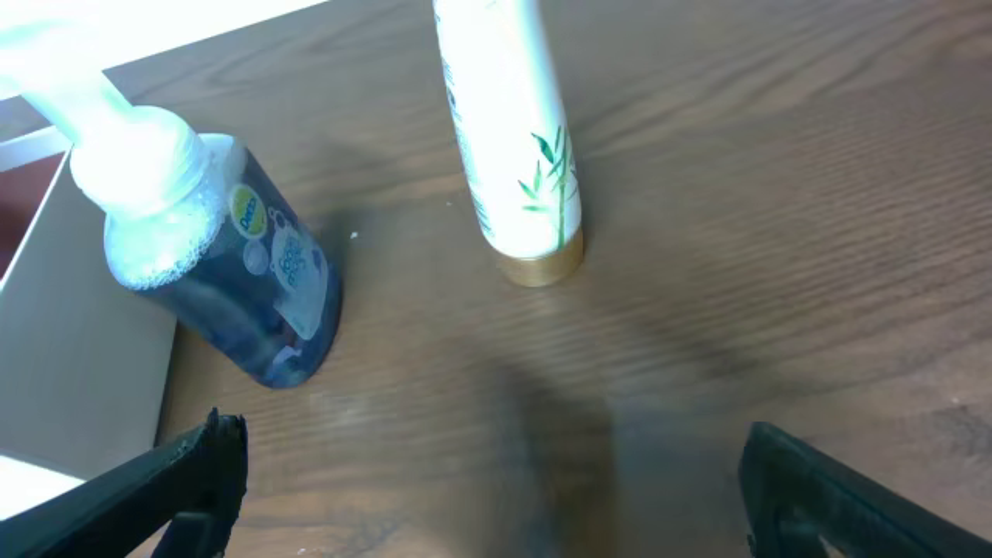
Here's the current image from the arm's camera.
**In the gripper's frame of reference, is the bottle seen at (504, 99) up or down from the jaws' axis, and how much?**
5.5 centimeters up

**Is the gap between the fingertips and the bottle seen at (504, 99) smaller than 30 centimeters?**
yes

